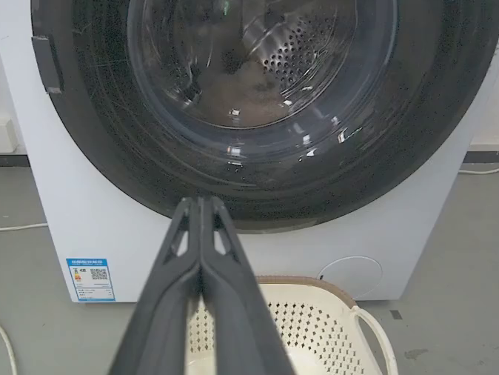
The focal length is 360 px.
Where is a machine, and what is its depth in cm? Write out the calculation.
Location: (252, 65)
Edges: (17, 114), (480, 114)
Size in the image = 480 − 17 = 463 px
Physical size ≈ 60.6 cm
Depth = focal length × physical size / size in the image = 360 × 60.6 / 463 = 47.1 cm
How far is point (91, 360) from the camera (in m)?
0.611
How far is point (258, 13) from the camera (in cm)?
43.6
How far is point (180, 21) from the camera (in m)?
0.438
